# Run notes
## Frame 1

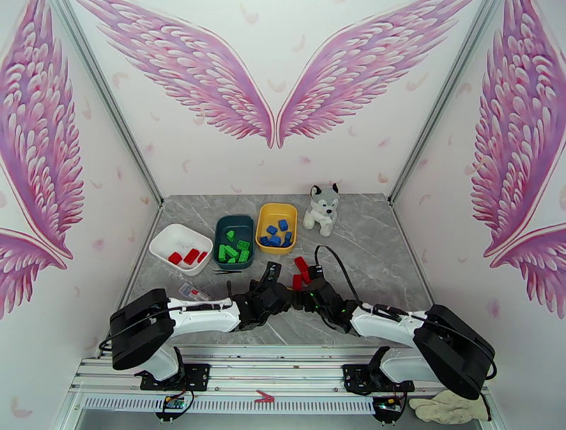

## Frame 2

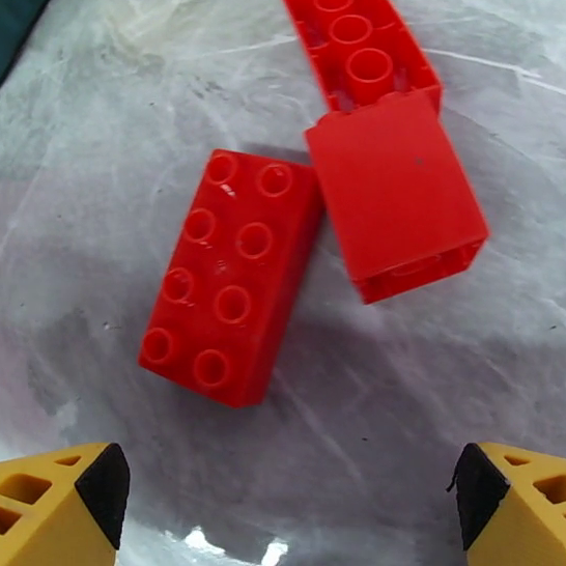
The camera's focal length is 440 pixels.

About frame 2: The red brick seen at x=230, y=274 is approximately 0.035m in width.
